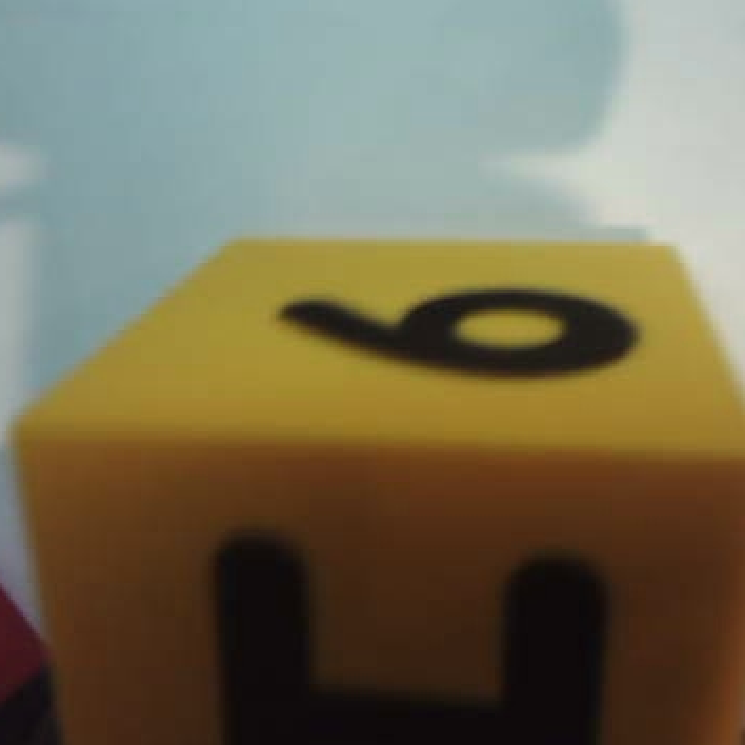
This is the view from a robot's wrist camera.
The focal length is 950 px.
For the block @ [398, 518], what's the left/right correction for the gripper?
5 mm to the right

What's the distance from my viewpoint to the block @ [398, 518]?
approx. 64 mm

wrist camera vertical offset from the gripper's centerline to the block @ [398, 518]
36 mm up

